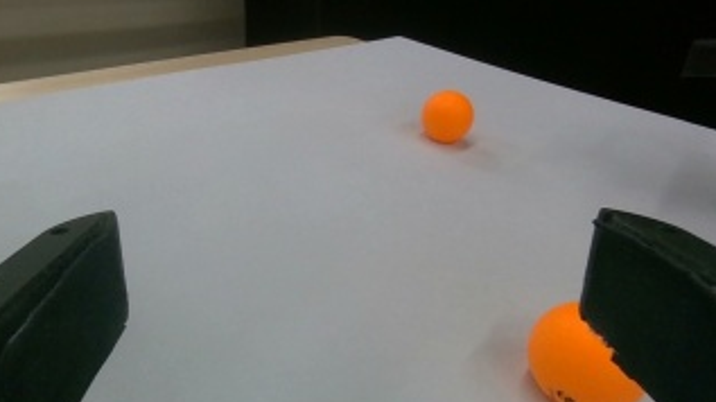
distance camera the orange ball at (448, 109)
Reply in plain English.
Somewhere near 0.369 meters.

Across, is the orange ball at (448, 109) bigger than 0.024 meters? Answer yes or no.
Yes

